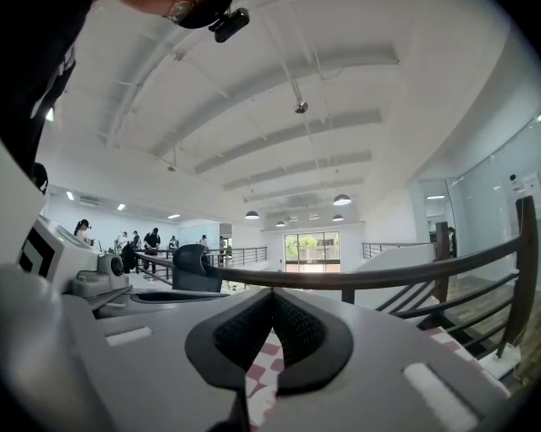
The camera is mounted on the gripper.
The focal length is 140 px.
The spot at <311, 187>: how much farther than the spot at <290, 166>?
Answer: About 0.79 m.
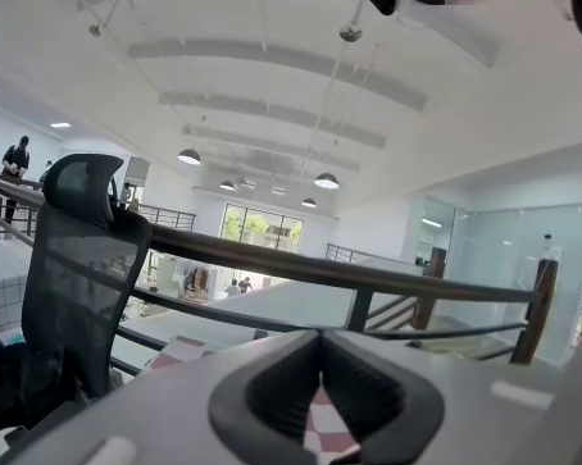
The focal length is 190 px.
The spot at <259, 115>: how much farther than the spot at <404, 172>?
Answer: About 0.58 m.
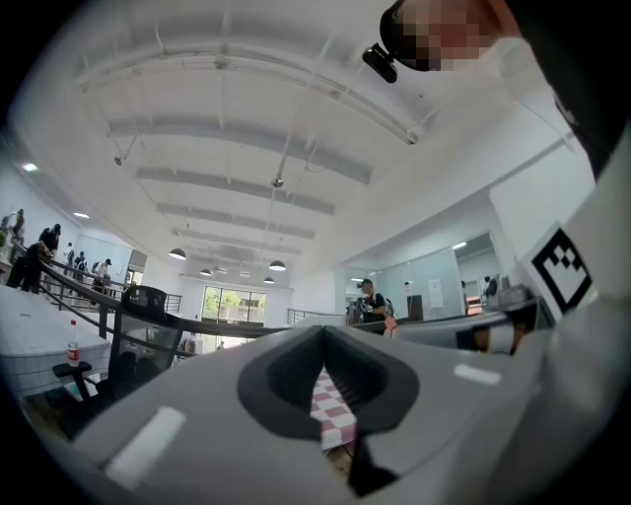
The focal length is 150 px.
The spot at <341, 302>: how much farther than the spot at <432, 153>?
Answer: About 2.31 m.
